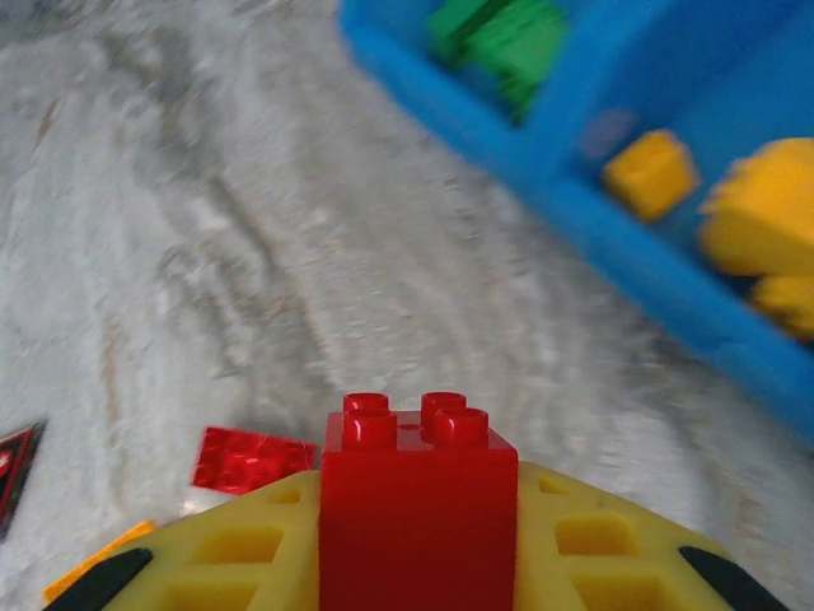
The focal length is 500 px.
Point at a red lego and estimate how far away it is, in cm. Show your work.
Location: (420, 484)
Edge pixels: (321, 501), (515, 501)
Size in pixels = 515 - 321 = 194 px
Actual size ≈ 2.9 cm
Depth = focal length · actual size / size in pixels = 500 · 2.9 / 194 = 7.5 cm
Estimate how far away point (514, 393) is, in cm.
25.7
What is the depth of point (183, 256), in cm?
32.7
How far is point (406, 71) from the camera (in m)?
0.267
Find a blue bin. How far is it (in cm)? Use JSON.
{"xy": [716, 70], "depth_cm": 27.2}
